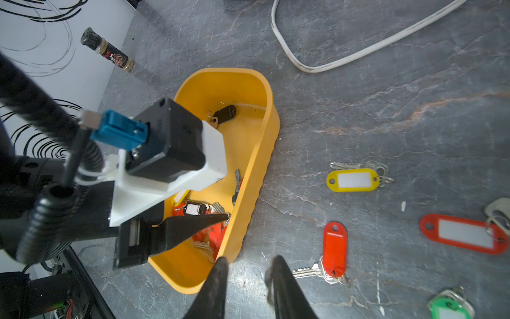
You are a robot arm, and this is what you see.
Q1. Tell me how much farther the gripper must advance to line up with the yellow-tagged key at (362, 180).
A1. 3.7 in.

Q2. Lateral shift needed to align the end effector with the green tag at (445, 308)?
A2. Should be 5.9 in right.

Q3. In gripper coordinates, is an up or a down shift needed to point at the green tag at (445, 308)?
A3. You'd move down.

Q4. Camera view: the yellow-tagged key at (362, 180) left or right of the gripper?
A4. Looks like right.

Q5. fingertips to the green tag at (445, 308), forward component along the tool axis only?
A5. It's 0.6 in.

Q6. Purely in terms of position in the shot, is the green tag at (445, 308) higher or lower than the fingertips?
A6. The green tag at (445, 308) is lower in the shot.

